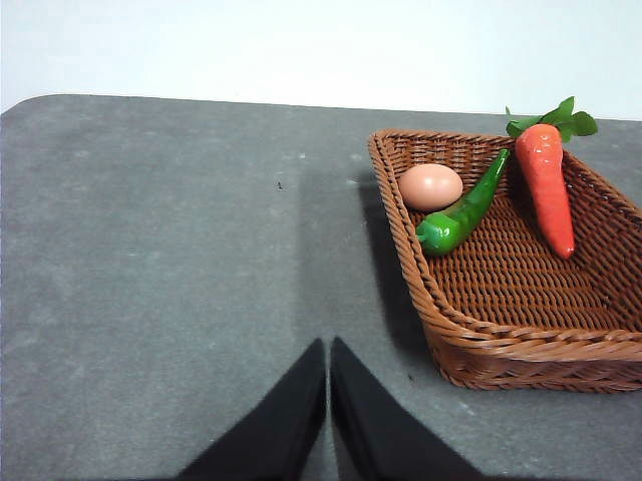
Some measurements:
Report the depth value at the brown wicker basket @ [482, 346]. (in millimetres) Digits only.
213
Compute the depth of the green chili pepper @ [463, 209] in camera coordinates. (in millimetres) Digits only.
374
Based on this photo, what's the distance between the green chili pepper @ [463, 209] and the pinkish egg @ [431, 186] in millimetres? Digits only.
44
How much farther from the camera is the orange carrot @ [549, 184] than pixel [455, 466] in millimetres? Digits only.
332
